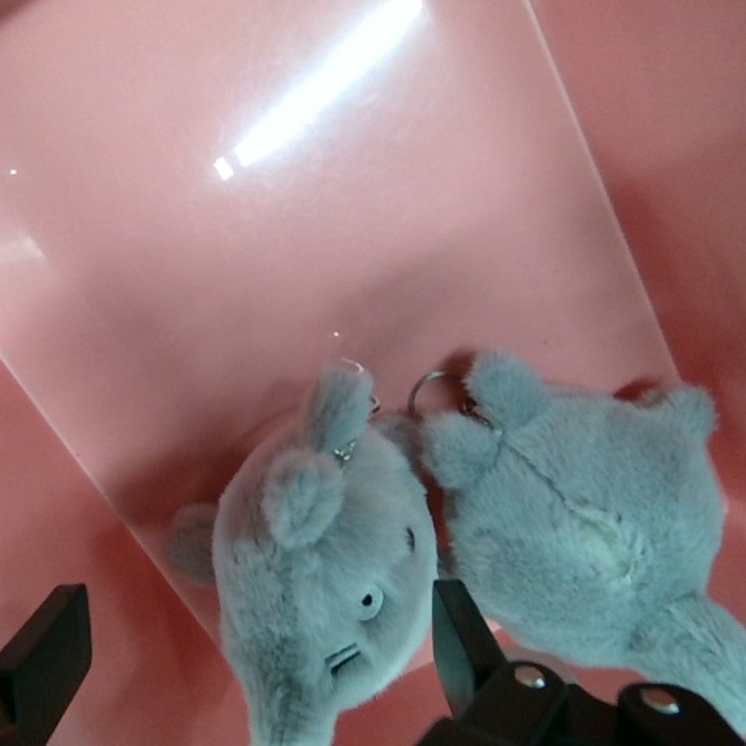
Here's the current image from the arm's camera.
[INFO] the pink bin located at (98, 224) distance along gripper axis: 5.7 centimetres
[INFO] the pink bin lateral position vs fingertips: 5.9 centimetres to the left
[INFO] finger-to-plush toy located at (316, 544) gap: 2.3 centimetres
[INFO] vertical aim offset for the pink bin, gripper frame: 10.6 centimetres up
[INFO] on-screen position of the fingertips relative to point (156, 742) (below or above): above
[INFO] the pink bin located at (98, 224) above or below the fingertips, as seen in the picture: above
